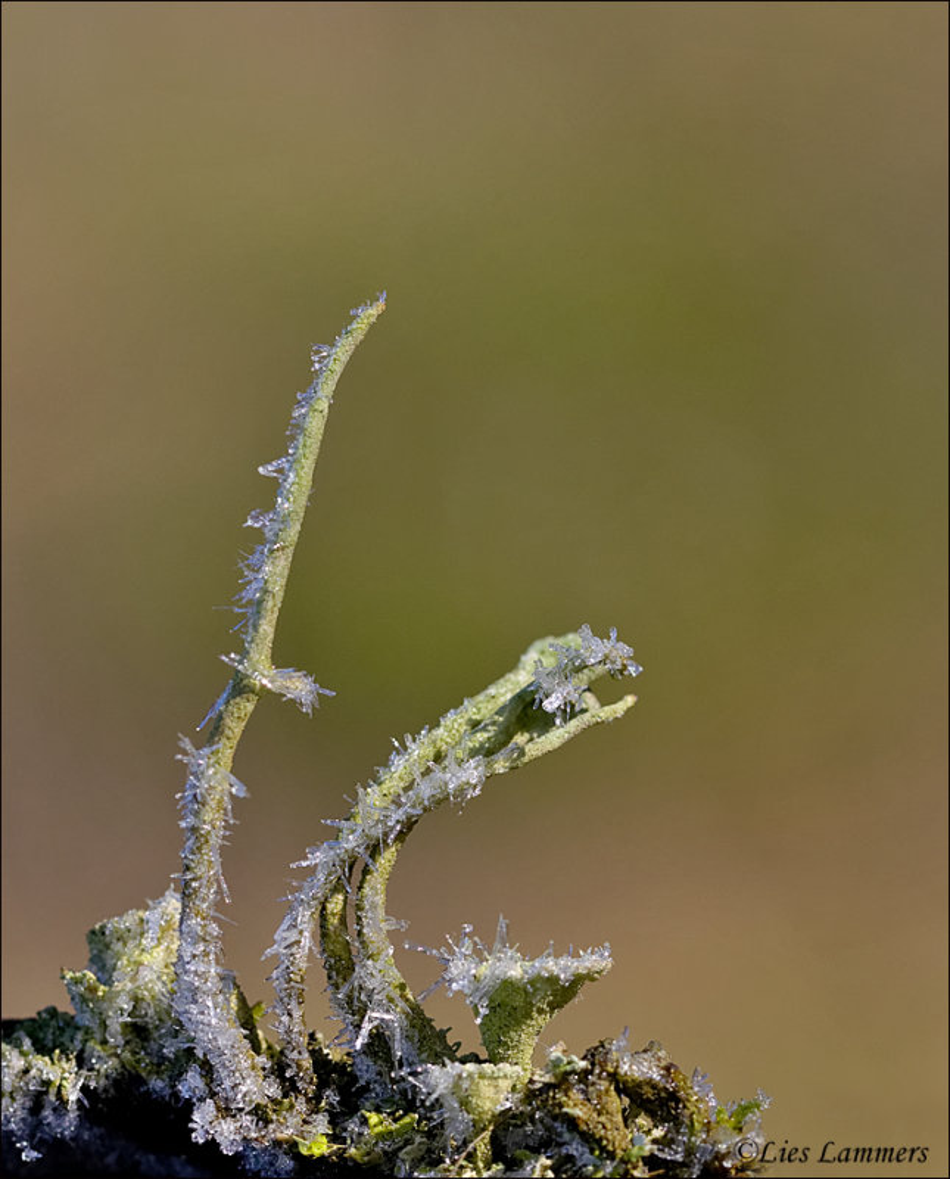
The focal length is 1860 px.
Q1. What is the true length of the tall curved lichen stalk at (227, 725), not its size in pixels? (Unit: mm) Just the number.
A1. 28

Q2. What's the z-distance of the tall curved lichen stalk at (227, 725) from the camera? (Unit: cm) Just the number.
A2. 6.5

